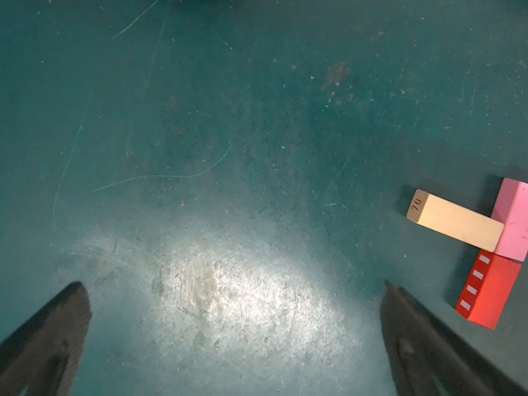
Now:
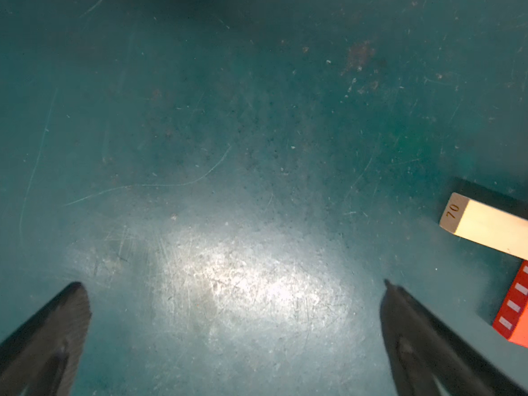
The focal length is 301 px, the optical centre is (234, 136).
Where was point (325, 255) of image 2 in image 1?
[310, 240]
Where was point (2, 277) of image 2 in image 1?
[35, 252]
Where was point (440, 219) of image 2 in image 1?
[406, 212]
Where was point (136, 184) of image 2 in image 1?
[152, 174]
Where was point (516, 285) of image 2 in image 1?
[473, 271]
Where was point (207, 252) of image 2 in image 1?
[210, 235]
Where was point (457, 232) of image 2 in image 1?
[420, 222]
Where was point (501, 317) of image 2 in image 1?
[462, 301]
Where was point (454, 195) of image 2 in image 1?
[418, 191]
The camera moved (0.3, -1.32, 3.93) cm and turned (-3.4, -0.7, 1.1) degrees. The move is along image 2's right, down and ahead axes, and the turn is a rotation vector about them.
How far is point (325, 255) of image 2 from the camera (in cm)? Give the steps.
Same point in image 1: (310, 240)
Lens distortion: small, but non-square pixels can throw off triangulation
Depth by eye ≈ 20.4 cm
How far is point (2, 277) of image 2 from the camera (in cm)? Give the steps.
Same point in image 1: (35, 252)
Lens distortion: small, but non-square pixels can throw off triangulation
Depth by eye ≈ 18.6 cm
